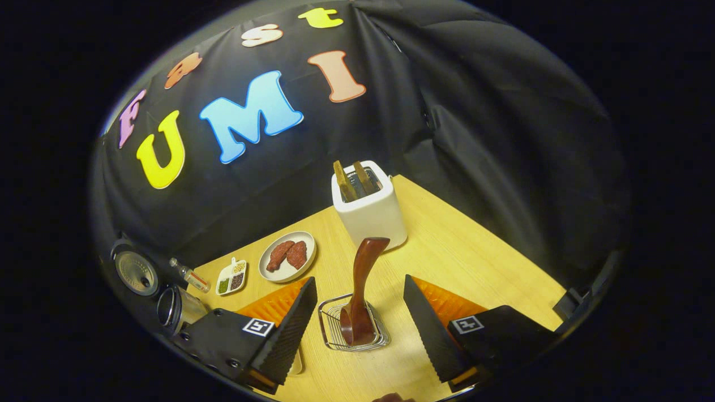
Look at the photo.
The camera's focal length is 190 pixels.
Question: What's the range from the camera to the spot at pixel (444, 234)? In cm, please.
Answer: around 36.6 cm

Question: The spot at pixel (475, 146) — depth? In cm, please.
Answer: around 60.5 cm

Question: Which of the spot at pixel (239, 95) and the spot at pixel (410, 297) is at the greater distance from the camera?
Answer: the spot at pixel (239, 95)

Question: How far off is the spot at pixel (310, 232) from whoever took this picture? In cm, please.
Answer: around 55.3 cm

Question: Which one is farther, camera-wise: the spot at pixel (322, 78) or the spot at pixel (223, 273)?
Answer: the spot at pixel (322, 78)

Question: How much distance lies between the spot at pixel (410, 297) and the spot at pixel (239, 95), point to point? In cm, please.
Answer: around 79.2 cm

